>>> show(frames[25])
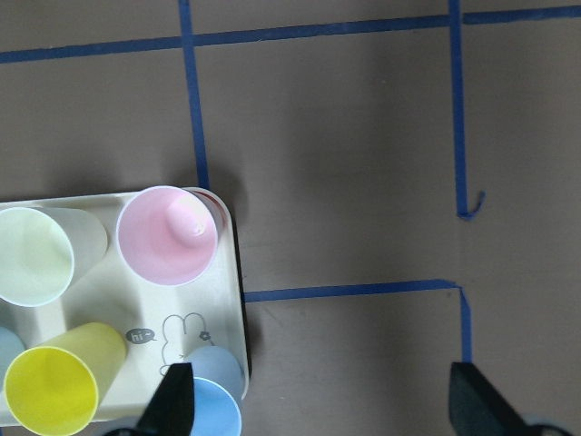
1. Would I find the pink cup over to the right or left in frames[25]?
left
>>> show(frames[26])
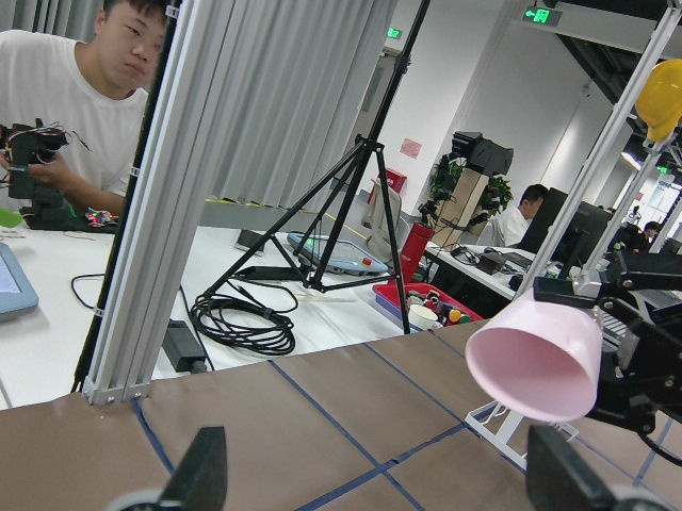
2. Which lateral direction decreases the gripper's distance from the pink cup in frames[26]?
right
